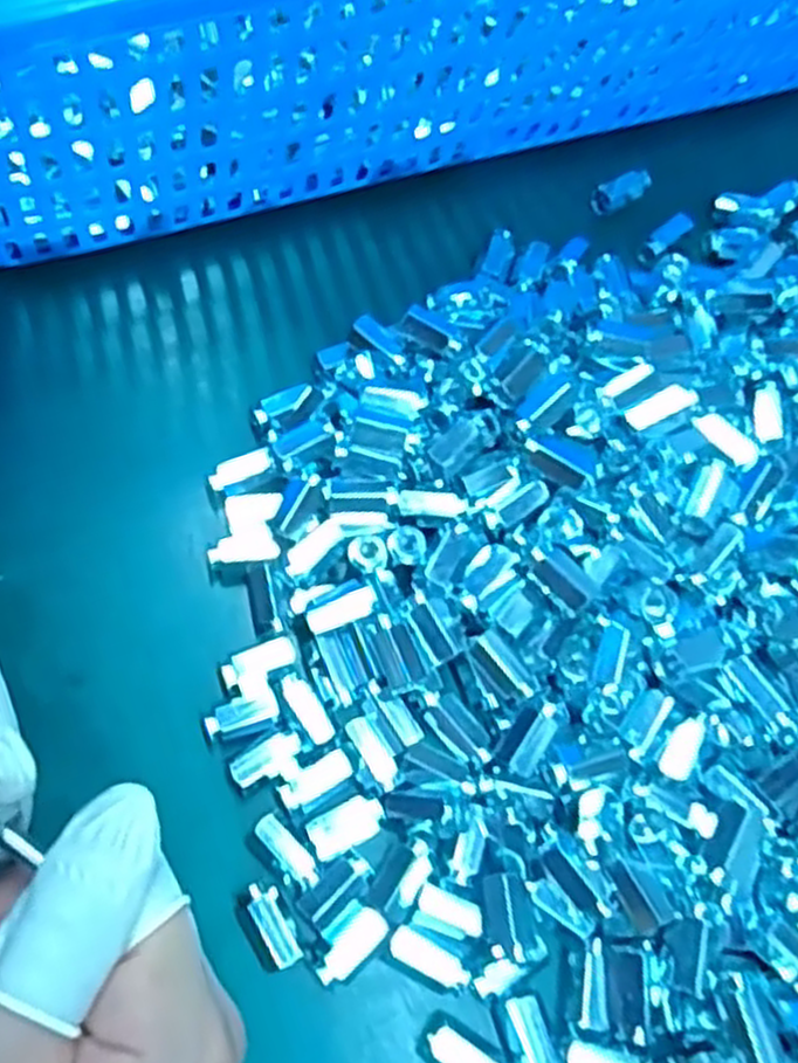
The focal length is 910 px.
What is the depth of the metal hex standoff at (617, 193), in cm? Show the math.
Endpoints: (590, 207), (651, 178)
Real size ≈ 2.6 cm
Size in the image = √((651 - 590)² + (207 - 178)²) = 68 px
Depth = focal length · real size / size in the image = 910 · 2.6 / 68 = 34.8 cm
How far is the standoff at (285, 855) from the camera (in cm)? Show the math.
Endpoints: (259, 819), (315, 884)
Real size ≈ 2.3 cm
Size in the image = √((315 - 259)² + (884 - 819)²) = 86 px
Depth = focal length · real size / size in the image = 910 · 2.3 / 86 = 24.3 cm
